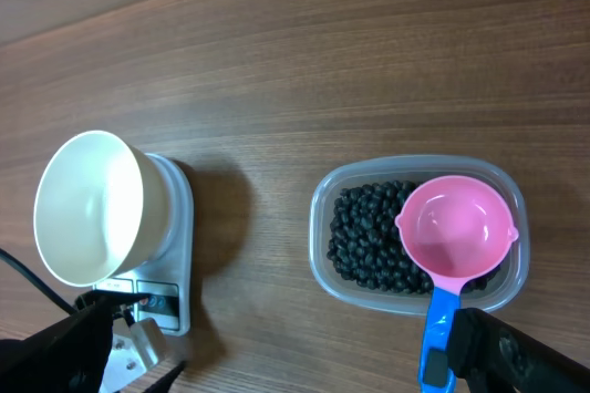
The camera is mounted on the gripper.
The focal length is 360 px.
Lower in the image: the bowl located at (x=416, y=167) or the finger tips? The finger tips.
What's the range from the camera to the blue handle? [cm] Roughly 25.1 centimetres.
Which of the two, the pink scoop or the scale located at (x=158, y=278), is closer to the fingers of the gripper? The pink scoop.
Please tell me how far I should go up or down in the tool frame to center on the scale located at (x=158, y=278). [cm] Down 20.0 centimetres.
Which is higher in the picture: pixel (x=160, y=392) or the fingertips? The fingertips.
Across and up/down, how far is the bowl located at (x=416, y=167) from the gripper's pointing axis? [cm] Right 10.3 centimetres, down 2.9 centimetres.
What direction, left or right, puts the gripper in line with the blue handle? Right.
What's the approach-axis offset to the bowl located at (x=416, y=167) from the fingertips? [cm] Roughly 19.8 centimetres.
